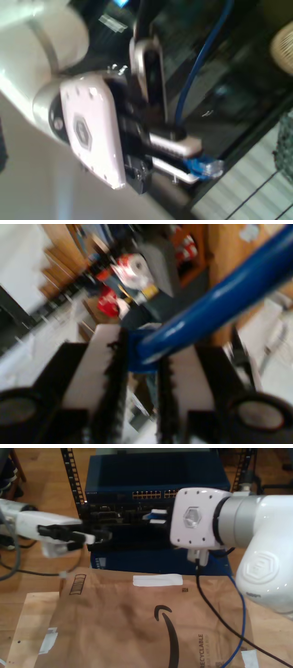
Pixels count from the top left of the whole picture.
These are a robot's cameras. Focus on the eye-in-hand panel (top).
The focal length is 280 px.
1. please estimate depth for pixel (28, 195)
It's about 112.5 centimeters away.
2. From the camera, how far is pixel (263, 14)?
I'd say 226.6 centimeters.
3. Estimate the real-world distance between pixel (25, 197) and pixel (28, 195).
That's roughly 1.2 centimeters.
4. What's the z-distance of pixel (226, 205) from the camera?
193.3 centimeters, roughly.
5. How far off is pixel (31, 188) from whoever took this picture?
Roughly 112.8 centimeters.
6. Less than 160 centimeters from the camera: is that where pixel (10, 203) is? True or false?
True
